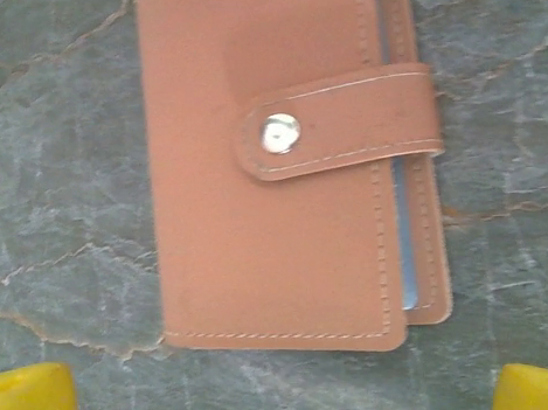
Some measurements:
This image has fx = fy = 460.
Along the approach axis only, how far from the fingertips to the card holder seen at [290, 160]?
3.4 cm

